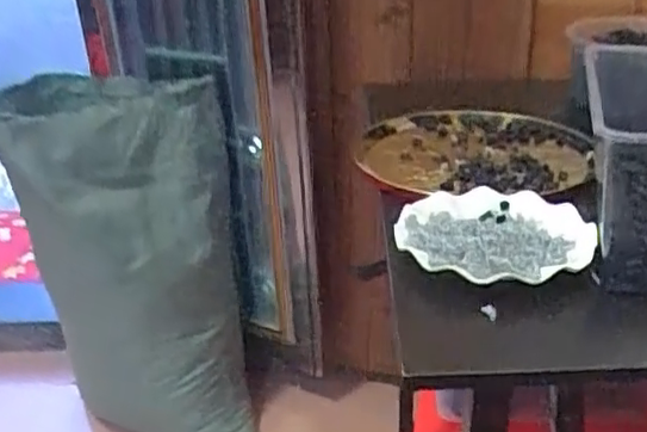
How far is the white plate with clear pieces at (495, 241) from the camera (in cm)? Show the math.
Opposite edges: (394, 235), (597, 235)
True size ≈ 19.6 cm
Apparent size = 597 - 394 = 203 px
Focal length ≈ 730 px
Depth = focal length * true size / apparent size = 730 * 19.6 / 203 = 70.5 cm
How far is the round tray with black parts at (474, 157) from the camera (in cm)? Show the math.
Opposite edges: (356, 151), (594, 151)
True size ≈ 30.3 cm
Apparent size = 594 - 356 = 238 px
Depth = focal length * true size / apparent size = 730 * 30.3 / 238 = 92.9 cm
